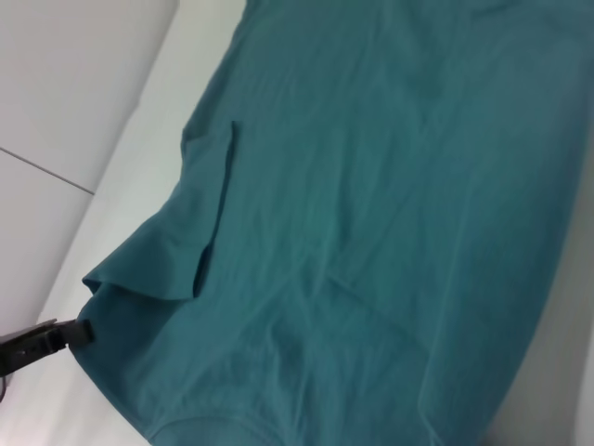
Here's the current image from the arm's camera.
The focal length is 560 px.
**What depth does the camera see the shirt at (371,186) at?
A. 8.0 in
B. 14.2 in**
B

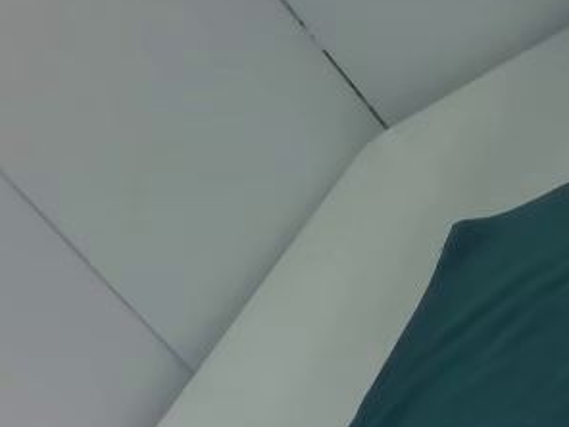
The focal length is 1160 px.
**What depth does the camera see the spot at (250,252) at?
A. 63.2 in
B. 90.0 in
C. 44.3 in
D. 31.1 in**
C

